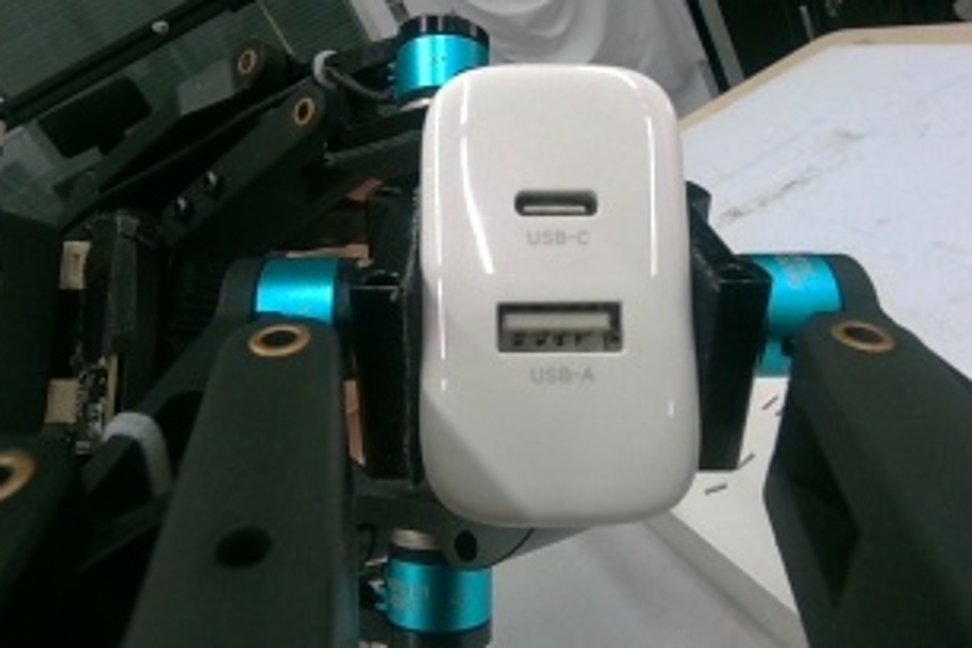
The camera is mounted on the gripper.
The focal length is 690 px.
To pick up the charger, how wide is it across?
around 3 cm
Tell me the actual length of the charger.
around 6 cm
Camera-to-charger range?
around 8 cm
